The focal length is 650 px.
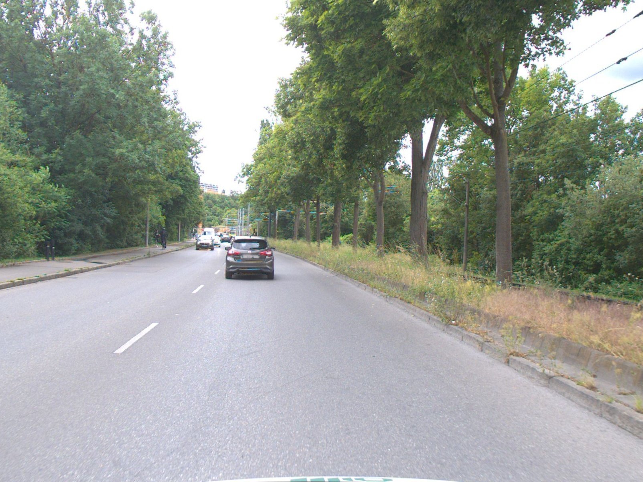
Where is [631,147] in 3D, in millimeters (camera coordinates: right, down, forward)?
(19503, -5611, 41300)

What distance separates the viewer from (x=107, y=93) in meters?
33.9

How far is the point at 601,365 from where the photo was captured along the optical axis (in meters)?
6.97

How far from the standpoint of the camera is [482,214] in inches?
2046

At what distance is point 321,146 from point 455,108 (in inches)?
232

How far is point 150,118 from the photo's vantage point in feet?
134

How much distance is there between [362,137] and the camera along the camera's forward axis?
23.4 m

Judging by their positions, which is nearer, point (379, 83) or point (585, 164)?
point (379, 83)

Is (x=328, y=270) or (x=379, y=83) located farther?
(x=328, y=270)

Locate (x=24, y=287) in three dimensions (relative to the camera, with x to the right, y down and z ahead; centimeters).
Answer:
(-803, 121, 1741)

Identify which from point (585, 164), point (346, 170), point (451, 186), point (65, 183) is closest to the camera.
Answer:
point (346, 170)

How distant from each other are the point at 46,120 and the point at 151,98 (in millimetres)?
8756

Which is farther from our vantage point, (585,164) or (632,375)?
(585,164)

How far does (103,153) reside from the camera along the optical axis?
118ft

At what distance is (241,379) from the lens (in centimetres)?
685

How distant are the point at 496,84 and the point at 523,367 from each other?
35.7 ft

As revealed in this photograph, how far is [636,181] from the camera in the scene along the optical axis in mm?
32456

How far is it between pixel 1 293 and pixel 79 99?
64.5ft

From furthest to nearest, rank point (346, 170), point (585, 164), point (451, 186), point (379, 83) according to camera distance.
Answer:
point (451, 186)
point (585, 164)
point (346, 170)
point (379, 83)

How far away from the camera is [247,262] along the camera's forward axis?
22.5 metres

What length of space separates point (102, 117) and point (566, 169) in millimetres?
29970

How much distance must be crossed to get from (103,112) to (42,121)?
3.21 meters

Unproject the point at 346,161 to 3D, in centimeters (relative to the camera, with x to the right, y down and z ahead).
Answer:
(87, -267, 2292)
